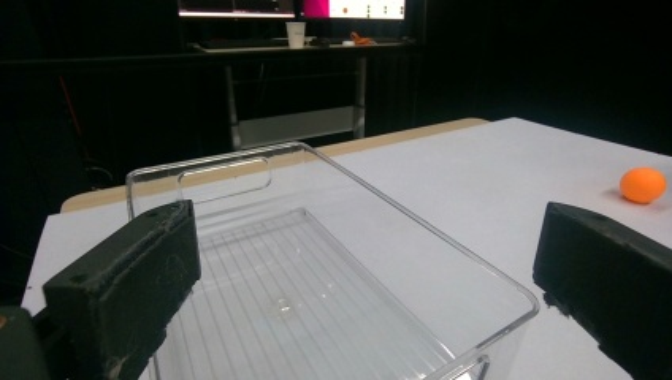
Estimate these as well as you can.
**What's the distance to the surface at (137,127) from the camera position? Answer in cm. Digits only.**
133

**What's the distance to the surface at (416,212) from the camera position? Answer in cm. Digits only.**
39

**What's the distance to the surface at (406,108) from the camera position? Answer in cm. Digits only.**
225

